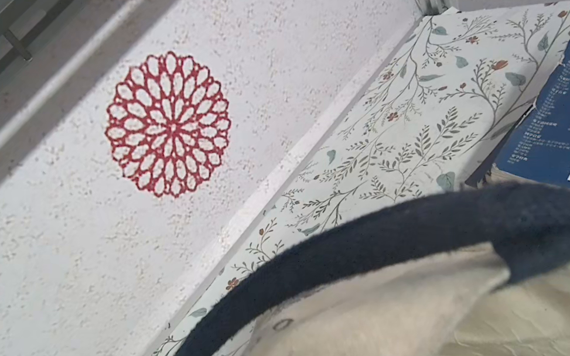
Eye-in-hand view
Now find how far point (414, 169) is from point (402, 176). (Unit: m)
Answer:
0.015 meters
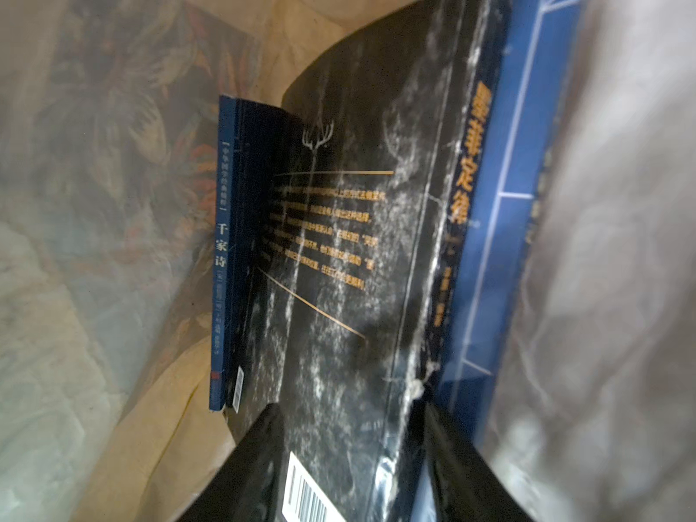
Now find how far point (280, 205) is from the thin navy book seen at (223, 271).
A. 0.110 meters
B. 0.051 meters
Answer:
B.
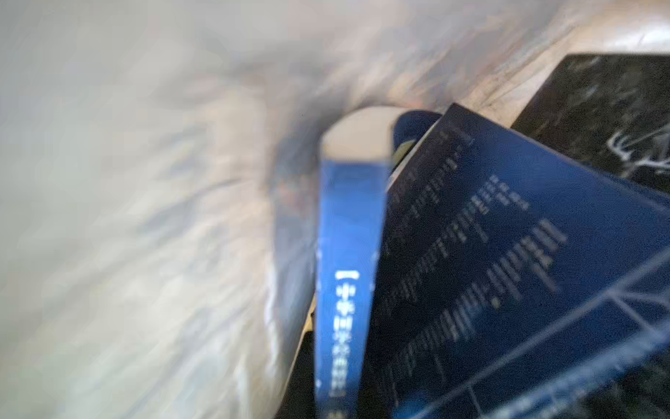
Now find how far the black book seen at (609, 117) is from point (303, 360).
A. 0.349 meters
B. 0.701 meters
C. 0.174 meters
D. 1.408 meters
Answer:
C.
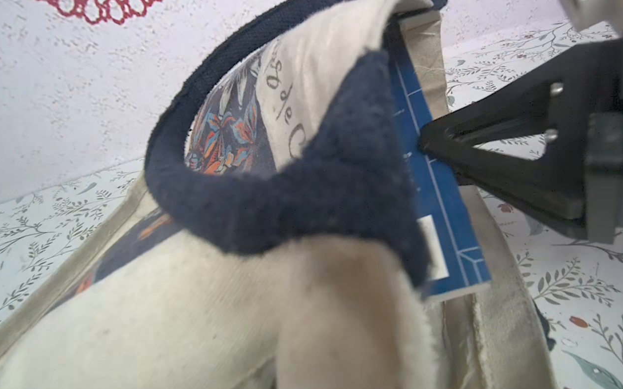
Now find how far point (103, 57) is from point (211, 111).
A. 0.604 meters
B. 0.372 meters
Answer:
B.
